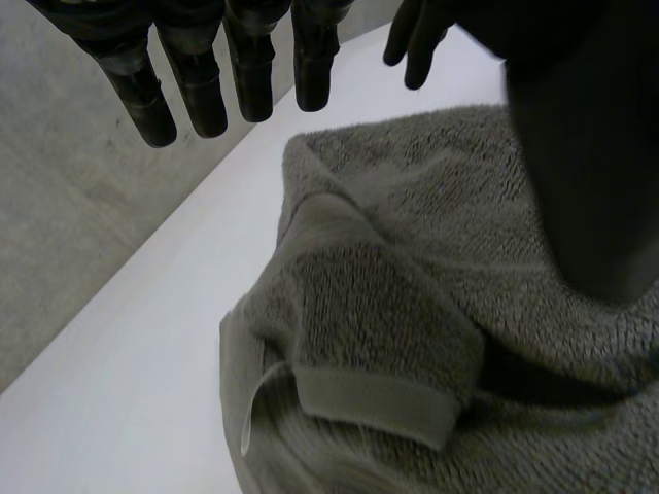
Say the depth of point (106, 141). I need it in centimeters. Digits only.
65.9
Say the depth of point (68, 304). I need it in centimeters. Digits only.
63.2
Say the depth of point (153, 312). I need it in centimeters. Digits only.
48.7
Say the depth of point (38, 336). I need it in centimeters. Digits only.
60.7
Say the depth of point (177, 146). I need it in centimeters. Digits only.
74.0
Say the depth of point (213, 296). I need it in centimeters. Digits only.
42.8
